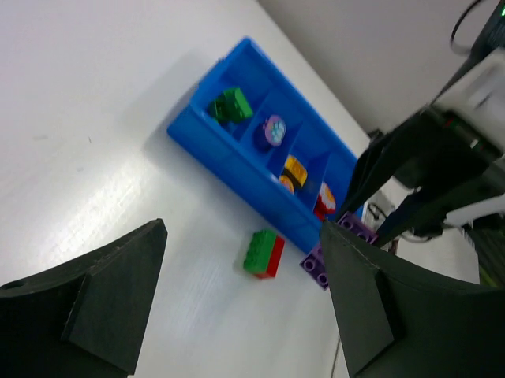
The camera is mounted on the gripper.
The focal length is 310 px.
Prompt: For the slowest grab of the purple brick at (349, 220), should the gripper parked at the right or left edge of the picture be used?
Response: Left

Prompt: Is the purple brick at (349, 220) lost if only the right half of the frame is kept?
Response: No

